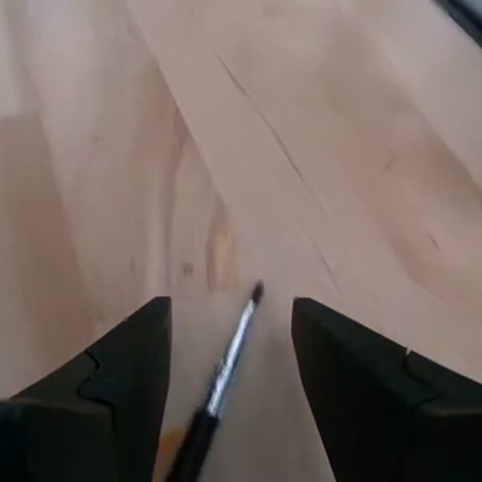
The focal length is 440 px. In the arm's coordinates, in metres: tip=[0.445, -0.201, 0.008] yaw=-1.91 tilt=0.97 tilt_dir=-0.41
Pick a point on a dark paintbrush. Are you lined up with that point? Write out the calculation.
Dark paintbrush: at (225, 375)
Where the gripper would land, going straight down: (231, 330)
Error right in the image ~ -0.001 m
Error up in the image ~ -0.012 m
Image right, in the arm's axes = (cos(yaw), sin(yaw)) = (cos(-1.91), sin(-1.91)) = (-0.333, -0.943)
Image up, in the arm's axes = (-sin(yaw), cos(yaw)) = (0.943, -0.333)
Move = error right * image right + error up * image up = -0.001 * (-0.333, -0.943) + (-0.012) * (0.943, -0.333) = (-0.011, 0.005) m
Target = tip + move = (0.445, -0.201) + (-0.011, 0.005) = (0.434, -0.196) m
Distance to move = sqrt((-0.011)**2 + 0.005**2) = 0.012 m
Lined up (within 0.02 m)? 0.012 < 0.02, so yes
